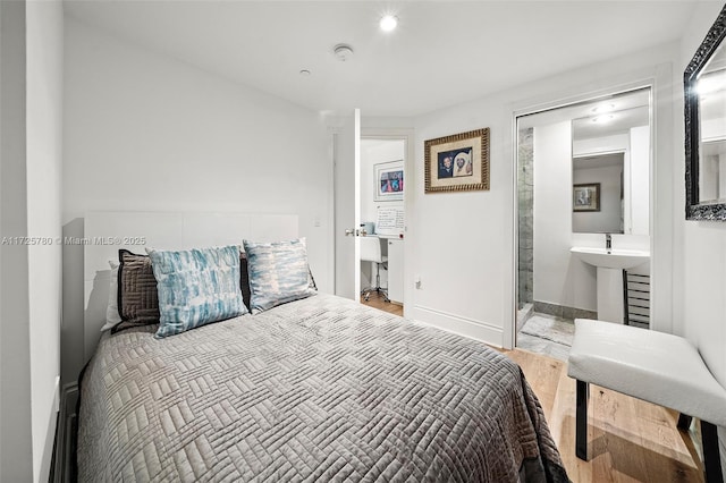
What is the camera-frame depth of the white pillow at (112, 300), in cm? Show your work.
Edges: (116, 260), (108, 329)
True size across the view ~ 37.2 cm
Apparent size = sqrt((116 - 108)**2 + (329 - 260)**2) = 69 px
Focal length ~ 300 px
Depth = focal length * true size / apparent size = 300 * 37.2 / 69 = 161.7 cm
